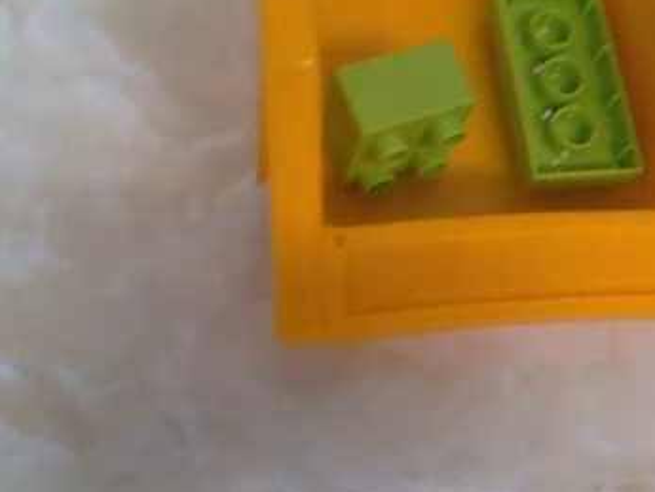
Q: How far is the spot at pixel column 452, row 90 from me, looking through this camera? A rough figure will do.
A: 19 centimetres.
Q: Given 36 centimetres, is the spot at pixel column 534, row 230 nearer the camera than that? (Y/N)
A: Y.
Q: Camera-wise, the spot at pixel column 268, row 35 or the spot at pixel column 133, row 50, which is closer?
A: The spot at pixel column 268, row 35.
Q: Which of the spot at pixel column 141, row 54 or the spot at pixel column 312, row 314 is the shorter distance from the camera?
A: The spot at pixel column 312, row 314.
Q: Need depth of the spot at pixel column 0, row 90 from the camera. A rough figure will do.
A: 21 centimetres.
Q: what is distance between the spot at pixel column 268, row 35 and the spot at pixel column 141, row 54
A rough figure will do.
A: 10 centimetres.
